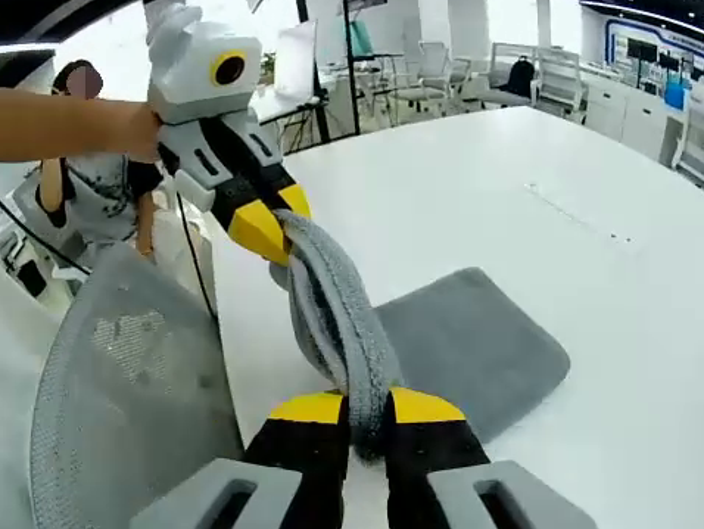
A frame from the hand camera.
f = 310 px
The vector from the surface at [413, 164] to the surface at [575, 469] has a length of 0.63 m.
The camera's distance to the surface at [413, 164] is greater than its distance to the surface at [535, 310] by 0.33 m.
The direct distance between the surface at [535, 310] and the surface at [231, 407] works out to 0.37 m.
